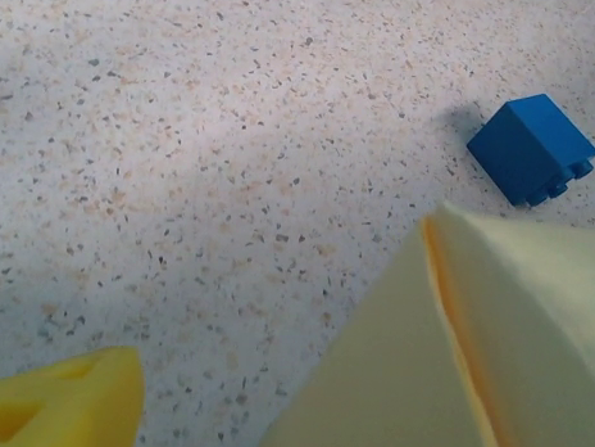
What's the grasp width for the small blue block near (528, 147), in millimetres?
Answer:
about 43 mm
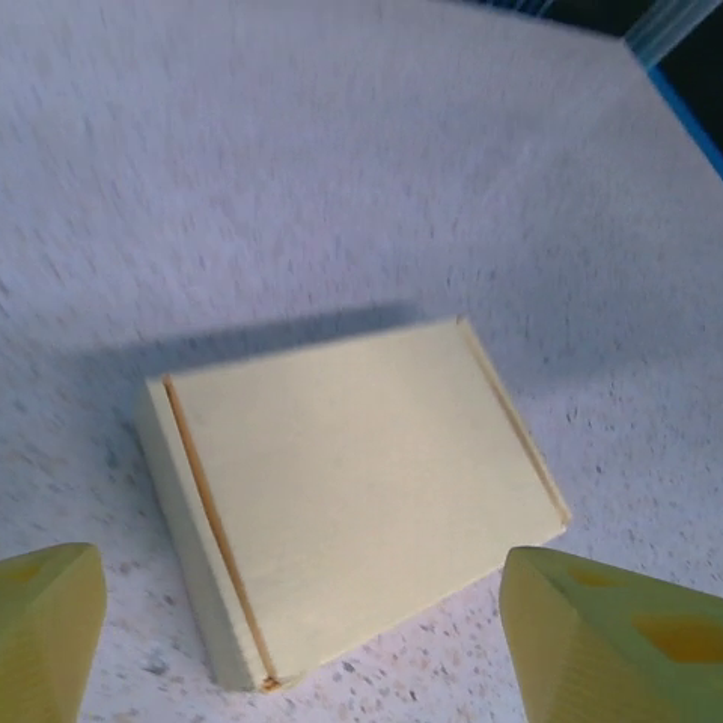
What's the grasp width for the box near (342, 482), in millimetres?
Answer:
about 101 mm
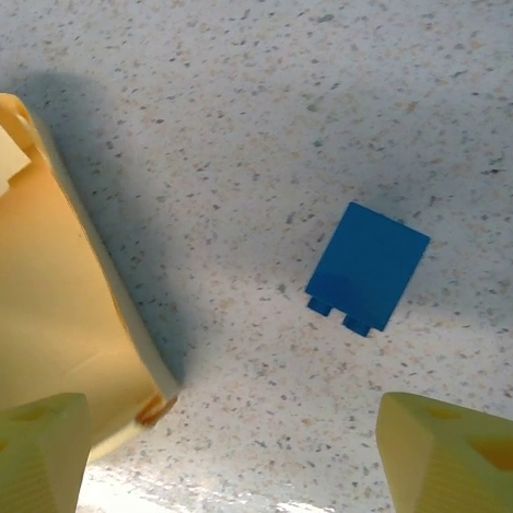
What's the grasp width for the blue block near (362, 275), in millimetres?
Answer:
about 30 mm
